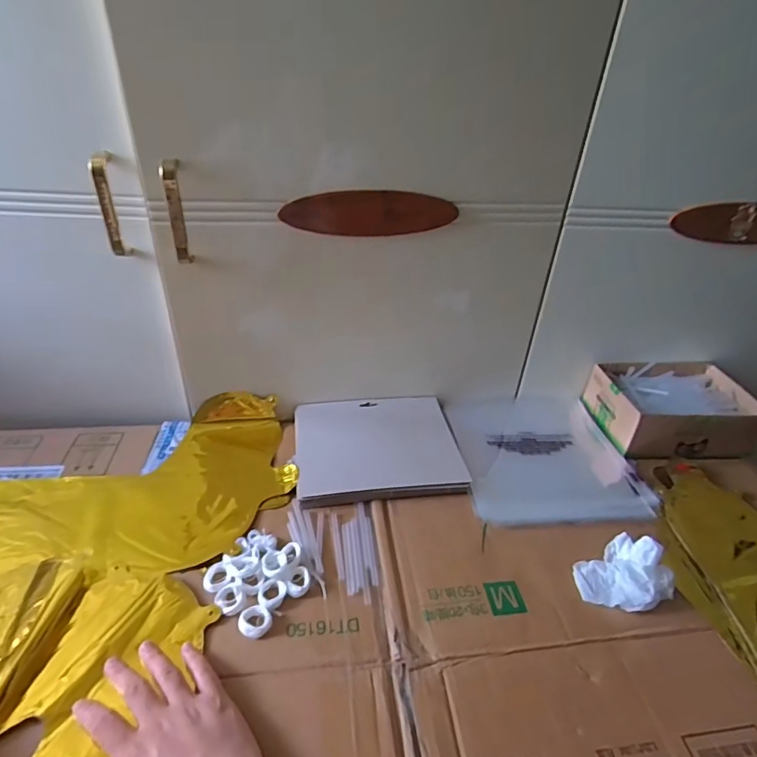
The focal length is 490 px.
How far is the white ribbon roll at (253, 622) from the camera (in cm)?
42.4
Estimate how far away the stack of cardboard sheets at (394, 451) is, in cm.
59.6
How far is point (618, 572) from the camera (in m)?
0.46
